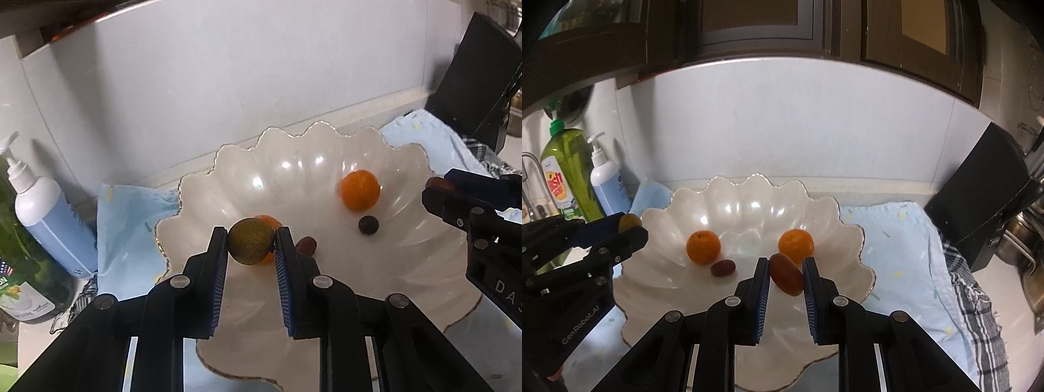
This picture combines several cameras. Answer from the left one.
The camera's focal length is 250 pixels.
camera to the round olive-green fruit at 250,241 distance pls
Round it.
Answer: 0.11 metres
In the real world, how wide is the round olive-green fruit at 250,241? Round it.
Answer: 0.02 metres
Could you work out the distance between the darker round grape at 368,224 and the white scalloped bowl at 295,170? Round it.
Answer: 0.11 metres
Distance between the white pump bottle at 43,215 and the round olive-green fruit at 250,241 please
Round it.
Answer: 0.21 metres
